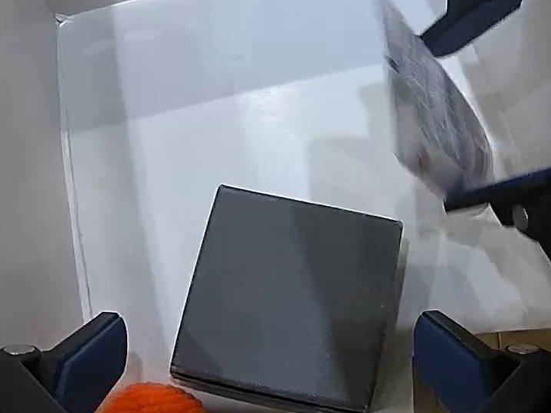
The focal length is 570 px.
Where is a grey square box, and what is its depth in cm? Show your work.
Location: (290, 312)
Endpoints: (191, 282), (391, 326)
Size in the image = √((391 − 191)² + (326 − 282)²) = 205 px
Physical size ≈ 7.2 cm
Distance = focal length × physical size / size in the image = 570 × 7.2 / 205 = 20.0 cm
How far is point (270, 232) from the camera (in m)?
0.205
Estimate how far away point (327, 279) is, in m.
0.199
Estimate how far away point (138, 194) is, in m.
0.245
